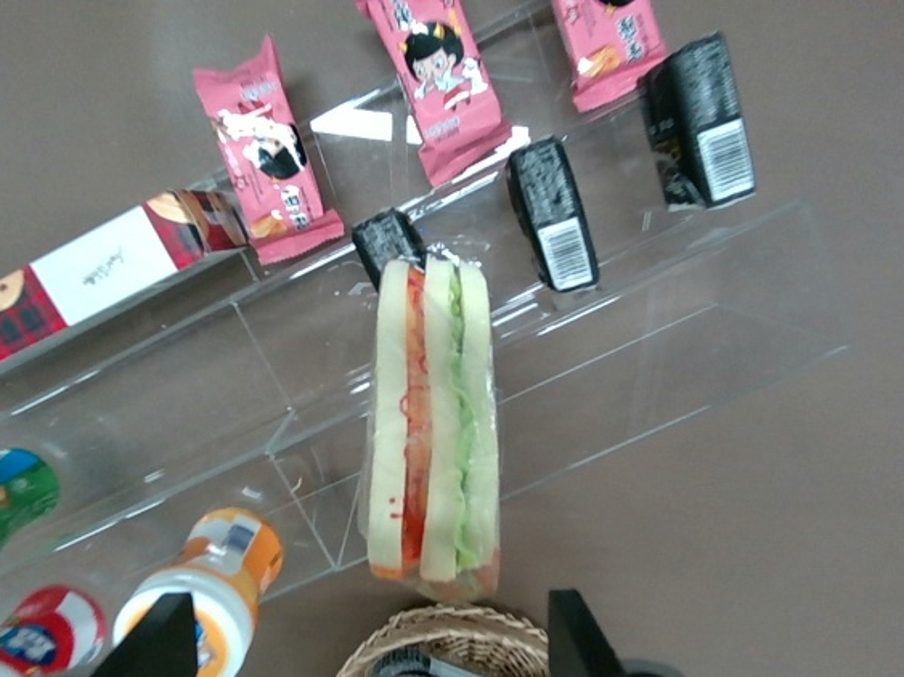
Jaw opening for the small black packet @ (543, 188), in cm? 2.9 cm
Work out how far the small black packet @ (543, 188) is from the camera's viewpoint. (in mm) 292 mm
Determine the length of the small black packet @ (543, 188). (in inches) 2.8 in
